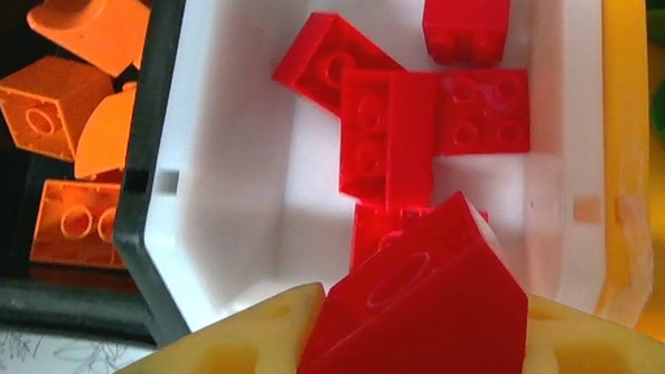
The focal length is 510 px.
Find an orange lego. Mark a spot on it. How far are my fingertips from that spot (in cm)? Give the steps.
Where the fingertips would meet: pixel (411, 315), depth ~ 9.3 cm
Orange lego: pixel (50, 99), depth ~ 19.8 cm
Forward = object depth - fingertip depth = 19.8 - 9.3 = 10.5 cm
Right of the fingertips ~ -14.1 cm
Down from the fingertips ~ -4.4 cm
Distance = sqrt(forward**2 + right**2 + down**2) = sqrt(10.5**2 + (-14.1)**2 + (-4.4)**2) = 18.1 cm
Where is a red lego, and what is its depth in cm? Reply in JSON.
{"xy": [417, 343], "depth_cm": 6.6}
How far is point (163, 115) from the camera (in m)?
0.14
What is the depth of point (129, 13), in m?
0.20
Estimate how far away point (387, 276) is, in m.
0.07
